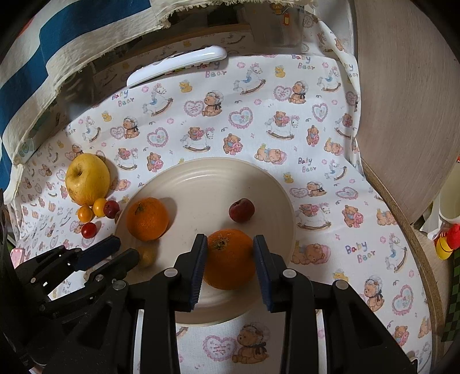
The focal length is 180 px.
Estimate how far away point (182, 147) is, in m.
0.267
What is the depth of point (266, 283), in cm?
7.4
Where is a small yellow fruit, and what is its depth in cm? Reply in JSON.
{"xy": [147, 255], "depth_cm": 16.1}
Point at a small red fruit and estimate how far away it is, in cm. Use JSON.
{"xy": [241, 210], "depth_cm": 17.1}
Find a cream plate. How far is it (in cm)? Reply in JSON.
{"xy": [267, 184], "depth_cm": 19.0}
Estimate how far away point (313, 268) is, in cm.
15.0
